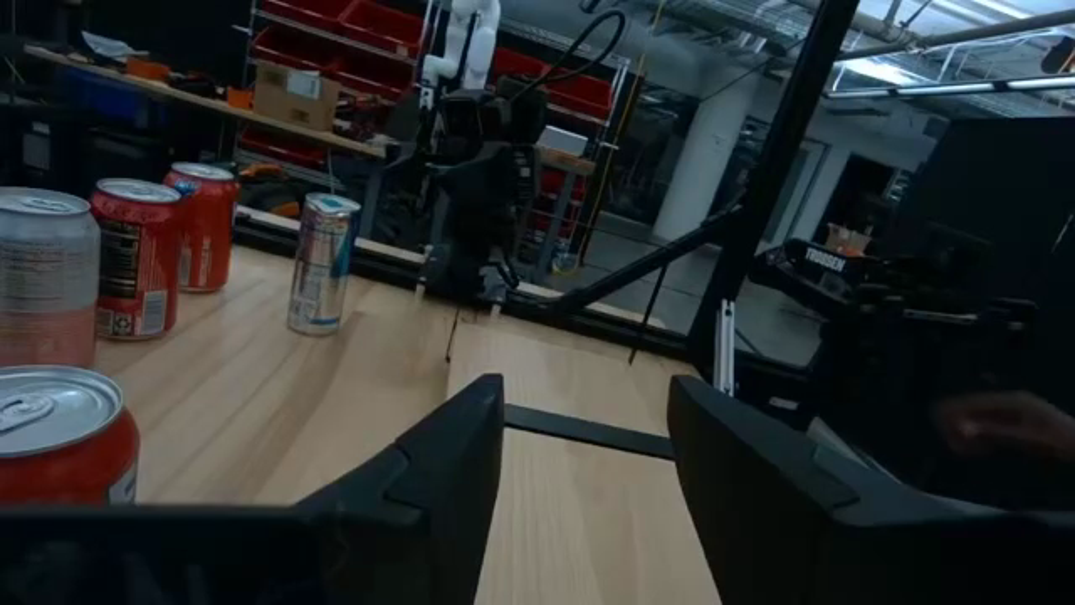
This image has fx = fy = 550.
**Of the two upright gridlines in a rule-of-thirds overlay, which one, right or left, is closer to the silver can at x=330, y=212?**
Left.

**Suppose a fan blew on the silver can at x=330, y=212 from the side that faces the centre of the picture. Which way would it get pushed, right or left?**
Left.

**Which side edge of the image is the red can at x=207, y=185 close to, right or left?**
Left.

